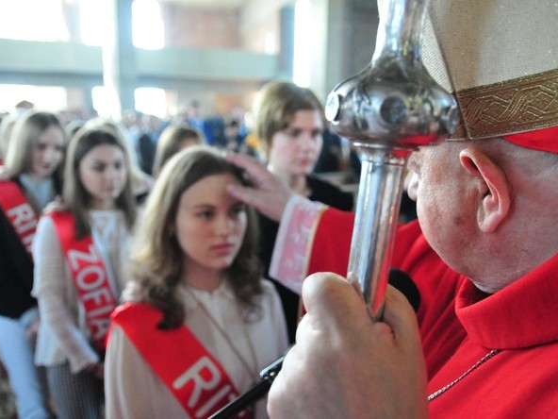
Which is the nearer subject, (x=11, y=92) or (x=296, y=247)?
(x=296, y=247)

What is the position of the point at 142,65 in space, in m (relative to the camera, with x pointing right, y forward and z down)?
(-3.51, 12.43, -3.70)

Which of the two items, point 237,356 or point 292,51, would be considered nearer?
point 237,356

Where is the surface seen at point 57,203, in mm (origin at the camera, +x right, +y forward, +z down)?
(-996, 2179, -28)

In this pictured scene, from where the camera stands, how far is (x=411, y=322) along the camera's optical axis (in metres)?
0.44

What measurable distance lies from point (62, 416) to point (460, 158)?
6.55 feet

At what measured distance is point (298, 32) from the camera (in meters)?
12.1

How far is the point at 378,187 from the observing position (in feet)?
1.31

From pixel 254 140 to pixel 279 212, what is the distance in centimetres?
105

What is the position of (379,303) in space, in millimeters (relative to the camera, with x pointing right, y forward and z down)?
(89, 426, 83)

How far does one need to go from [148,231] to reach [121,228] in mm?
725

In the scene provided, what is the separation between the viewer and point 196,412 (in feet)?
4.35

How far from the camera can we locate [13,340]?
2.36 meters

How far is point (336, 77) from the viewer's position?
7.80 meters

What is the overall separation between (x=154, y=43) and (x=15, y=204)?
1519cm

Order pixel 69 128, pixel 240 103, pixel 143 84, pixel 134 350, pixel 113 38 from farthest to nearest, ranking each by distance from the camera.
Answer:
pixel 240 103 > pixel 143 84 > pixel 113 38 > pixel 69 128 > pixel 134 350

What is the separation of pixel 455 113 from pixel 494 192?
0.16 m

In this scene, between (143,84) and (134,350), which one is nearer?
(134,350)

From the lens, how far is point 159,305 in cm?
138

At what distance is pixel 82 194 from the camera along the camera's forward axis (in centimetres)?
218

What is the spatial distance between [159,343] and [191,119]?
8.71m

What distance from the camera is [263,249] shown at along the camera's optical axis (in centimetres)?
187

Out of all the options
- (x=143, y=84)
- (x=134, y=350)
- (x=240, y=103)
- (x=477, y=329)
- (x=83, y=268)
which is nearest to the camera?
(x=477, y=329)
